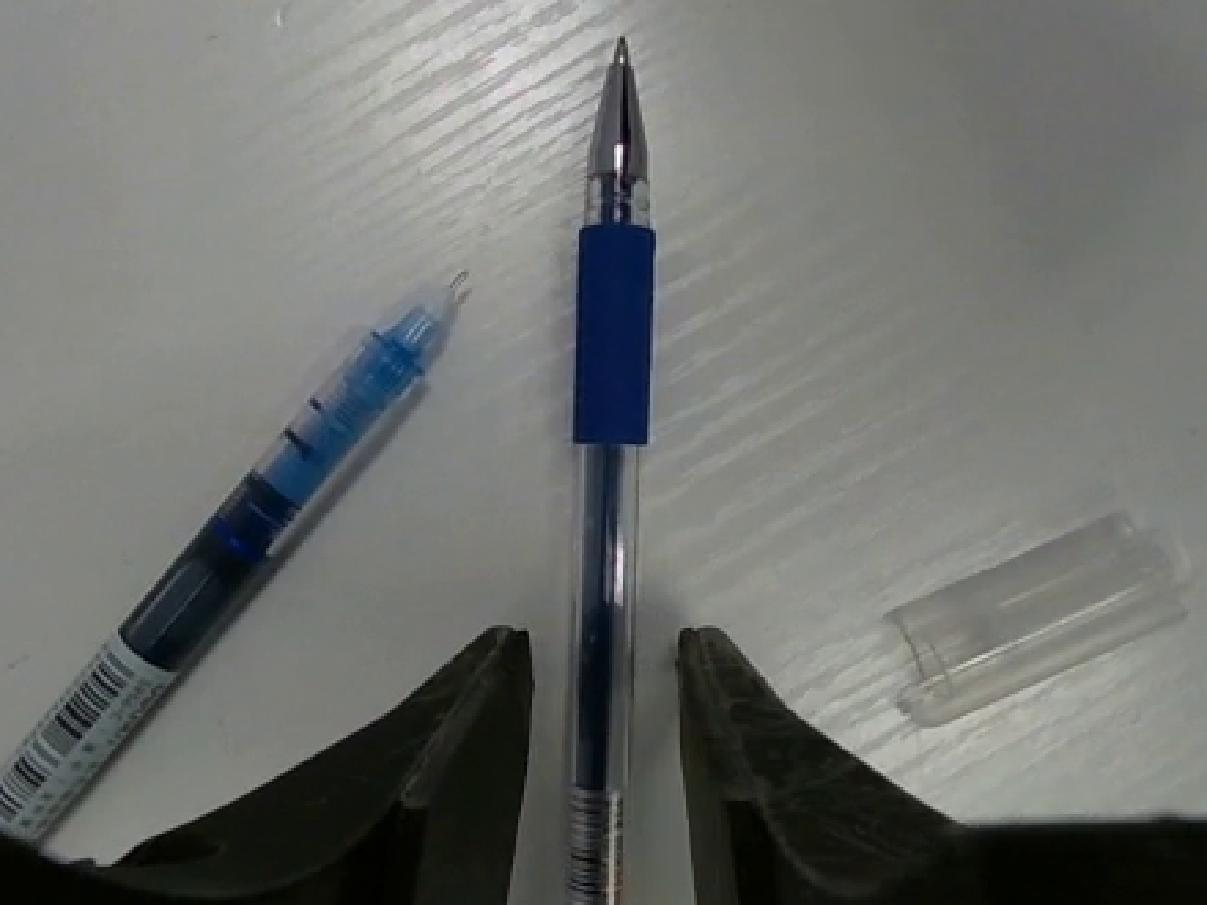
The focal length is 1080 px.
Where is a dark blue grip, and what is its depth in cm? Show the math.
Pixel: (613, 341)
Endpoints: (611, 443), (616, 227)
Size in pixels = √((616 − 611)² + (443 − 227)²) = 216 px
True size ≈ 2.9 cm
Distance = focal length × true size ÷ size in pixels = 1080 × 2.9 ÷ 216 = 14.5 cm
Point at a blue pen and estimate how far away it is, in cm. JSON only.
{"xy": [363, 396], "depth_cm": 14.1}
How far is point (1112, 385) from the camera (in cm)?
15.7
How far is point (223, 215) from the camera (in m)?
0.143
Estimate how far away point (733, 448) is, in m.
0.152
